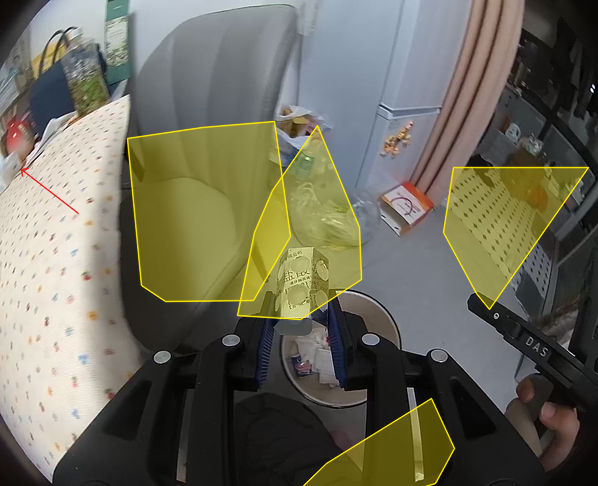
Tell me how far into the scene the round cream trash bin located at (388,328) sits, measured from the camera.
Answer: The round cream trash bin located at (388,328) sits about 43.8 cm away.
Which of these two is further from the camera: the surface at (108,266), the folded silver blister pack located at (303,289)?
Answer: The farther one is the surface at (108,266).
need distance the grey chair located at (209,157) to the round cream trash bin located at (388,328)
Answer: Just about 58.3 cm.
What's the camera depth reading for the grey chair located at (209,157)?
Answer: I'd say 52.7 cm.
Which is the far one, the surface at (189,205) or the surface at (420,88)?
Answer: The more distant is the surface at (420,88).
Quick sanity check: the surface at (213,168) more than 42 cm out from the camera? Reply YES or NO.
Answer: YES
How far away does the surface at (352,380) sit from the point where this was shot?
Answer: It's 6.2 cm away.
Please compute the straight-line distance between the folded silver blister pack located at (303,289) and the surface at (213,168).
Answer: Roughly 52.4 cm.
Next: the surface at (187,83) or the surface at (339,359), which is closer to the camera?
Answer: The surface at (339,359) sits closer.
